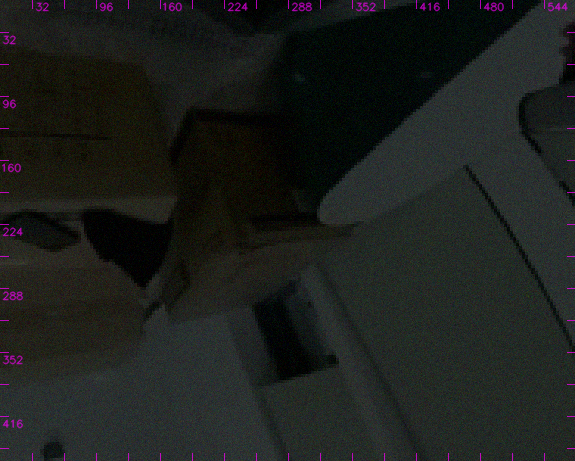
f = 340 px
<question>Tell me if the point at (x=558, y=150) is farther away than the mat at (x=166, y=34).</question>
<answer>yes</answer>
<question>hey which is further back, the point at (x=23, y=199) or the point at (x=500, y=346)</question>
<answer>the point at (x=500, y=346)</answer>
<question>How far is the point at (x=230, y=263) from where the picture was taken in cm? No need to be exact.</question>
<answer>97cm</answer>
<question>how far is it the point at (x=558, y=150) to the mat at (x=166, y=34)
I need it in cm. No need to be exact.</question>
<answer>139cm</answer>
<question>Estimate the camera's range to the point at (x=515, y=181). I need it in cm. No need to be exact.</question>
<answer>100cm</answer>
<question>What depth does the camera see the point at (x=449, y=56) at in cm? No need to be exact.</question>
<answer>51cm</answer>
